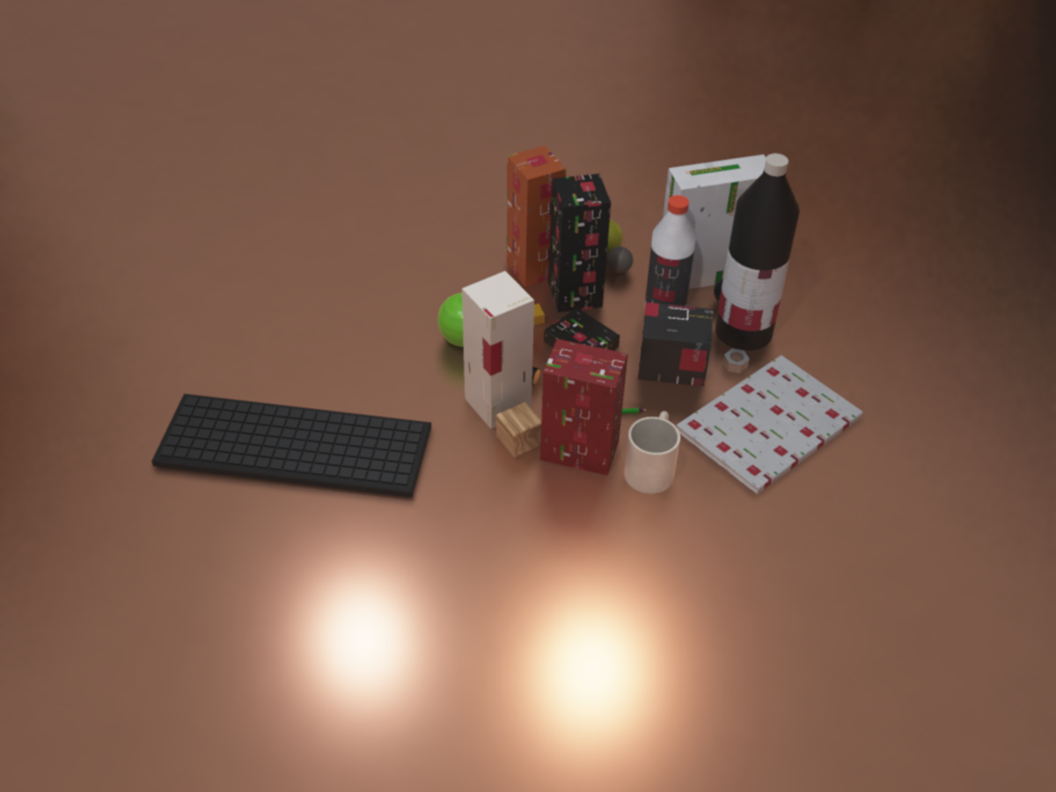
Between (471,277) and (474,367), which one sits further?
(471,277)

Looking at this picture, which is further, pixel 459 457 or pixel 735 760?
pixel 459 457

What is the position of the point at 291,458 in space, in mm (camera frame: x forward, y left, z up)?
(1640, 318, -85)

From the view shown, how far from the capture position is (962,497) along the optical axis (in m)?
1.635

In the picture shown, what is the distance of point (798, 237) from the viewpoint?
6.654 ft

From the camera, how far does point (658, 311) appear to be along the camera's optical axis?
1762mm

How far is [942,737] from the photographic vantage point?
1384 mm

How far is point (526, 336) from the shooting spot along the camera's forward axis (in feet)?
5.331

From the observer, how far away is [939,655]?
1460 millimetres

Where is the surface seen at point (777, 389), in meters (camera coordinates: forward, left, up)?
(1.759, -0.360, 0.010)

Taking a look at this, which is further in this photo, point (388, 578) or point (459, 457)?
point (459, 457)

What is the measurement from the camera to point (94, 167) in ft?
6.996

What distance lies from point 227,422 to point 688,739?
759 mm

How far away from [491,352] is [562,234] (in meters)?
0.267

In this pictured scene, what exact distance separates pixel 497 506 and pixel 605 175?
774mm

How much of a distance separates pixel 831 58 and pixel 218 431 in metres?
1.475

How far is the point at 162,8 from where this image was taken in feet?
8.316

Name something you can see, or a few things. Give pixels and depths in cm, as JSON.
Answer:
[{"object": "box", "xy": [582, 331], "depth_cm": 181.6}, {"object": "book", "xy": [768, 423], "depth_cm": 171.0}]
